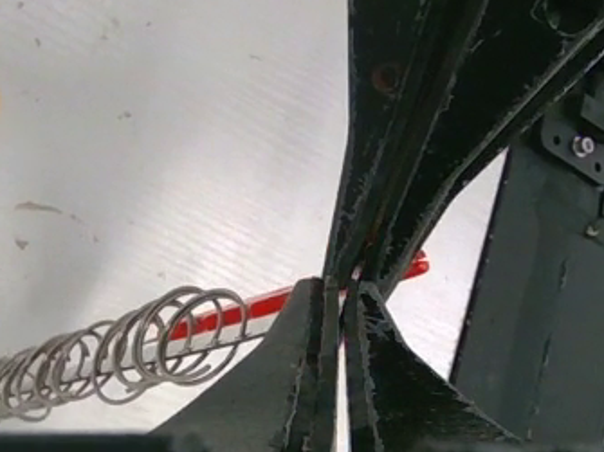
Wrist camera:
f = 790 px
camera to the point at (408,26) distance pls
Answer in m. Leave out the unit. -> 0.115
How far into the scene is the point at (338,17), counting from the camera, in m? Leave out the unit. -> 0.414
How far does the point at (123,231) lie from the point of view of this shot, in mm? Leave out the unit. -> 349
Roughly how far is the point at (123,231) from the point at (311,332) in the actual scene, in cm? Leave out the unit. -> 24.9
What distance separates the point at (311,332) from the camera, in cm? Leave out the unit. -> 11.3
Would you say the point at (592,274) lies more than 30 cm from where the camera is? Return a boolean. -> true
